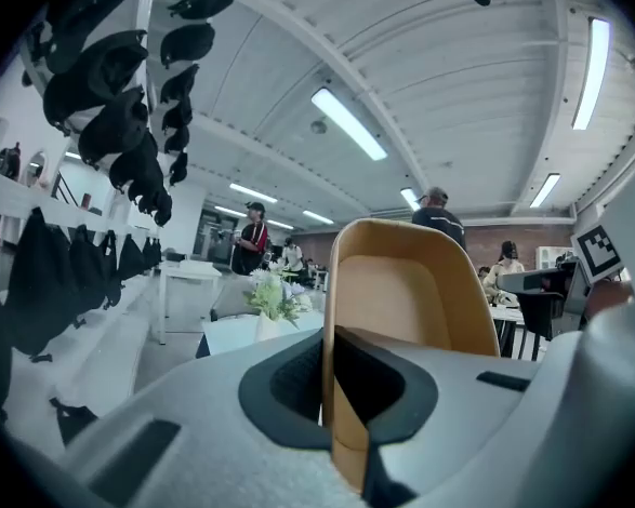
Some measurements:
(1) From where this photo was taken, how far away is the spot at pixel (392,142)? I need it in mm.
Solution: 1907 mm
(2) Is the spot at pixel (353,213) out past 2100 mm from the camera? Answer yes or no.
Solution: yes
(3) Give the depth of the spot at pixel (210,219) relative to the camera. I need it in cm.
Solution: 470.9 cm
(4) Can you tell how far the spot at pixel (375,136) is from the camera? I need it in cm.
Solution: 188.9 cm
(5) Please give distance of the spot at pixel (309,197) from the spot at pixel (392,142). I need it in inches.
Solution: 106.6 in
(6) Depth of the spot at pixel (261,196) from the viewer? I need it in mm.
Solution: 3636 mm
